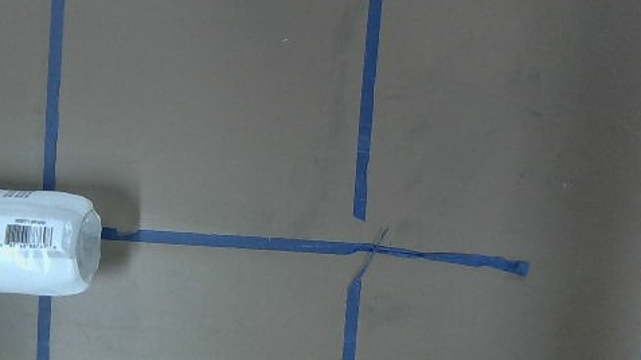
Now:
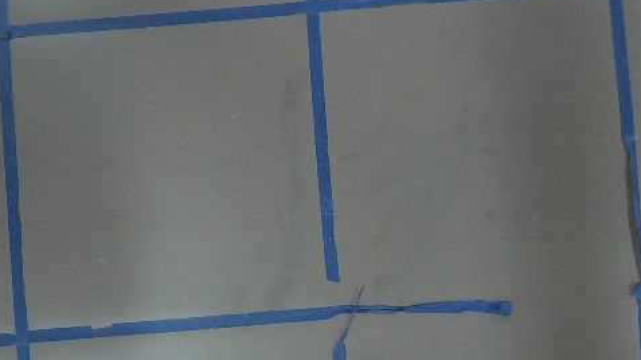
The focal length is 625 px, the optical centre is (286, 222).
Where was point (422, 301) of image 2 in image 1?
[443, 250]
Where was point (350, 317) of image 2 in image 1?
[369, 256]
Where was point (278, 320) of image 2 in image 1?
[300, 248]
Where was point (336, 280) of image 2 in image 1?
[362, 218]
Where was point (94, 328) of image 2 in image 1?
[119, 231]
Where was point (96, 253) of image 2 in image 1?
[130, 157]
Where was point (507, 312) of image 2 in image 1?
[523, 272]
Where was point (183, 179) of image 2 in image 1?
[226, 96]
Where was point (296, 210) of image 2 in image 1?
[334, 143]
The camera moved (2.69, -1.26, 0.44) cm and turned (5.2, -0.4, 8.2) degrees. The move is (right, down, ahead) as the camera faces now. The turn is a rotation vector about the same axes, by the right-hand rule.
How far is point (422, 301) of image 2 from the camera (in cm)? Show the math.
In image 1: (443, 250)
Lens distortion: small
Without the rotation = (443, 250) rotated by (-5.2, 0.4, -8.2) degrees = (455, 284)
Shift in x = 455 - 422 = 33 px
Pixels from centre = 455 - 286 = 169 px
Depth = (focal length · move right - pixels from centre · move ahead) / shift = (625 · 2.69 - 169 · 0.44) / 33 = (1681.25 - 74.36) / 33 = 1606.89 / 33 = 48.7 cm
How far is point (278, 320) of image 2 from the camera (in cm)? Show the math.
In image 1: (300, 248)
Lens distortion: small
Without the rotation = (300, 248) rotated by (-5.2, 0.4, -8.2) degrees = (312, 302)
Shift in x = 312 - 278 = 34 px
Pixels from centre = 312 - 286 = 26 px
Depth = (focal length · move right - pixels from centre · move ahead) / shift = (625 · 2.69 - 26 · 0.44) / 34 = (1681.25 - 11.44) / 34 = 1669.81 / 34 = 49.1 cm
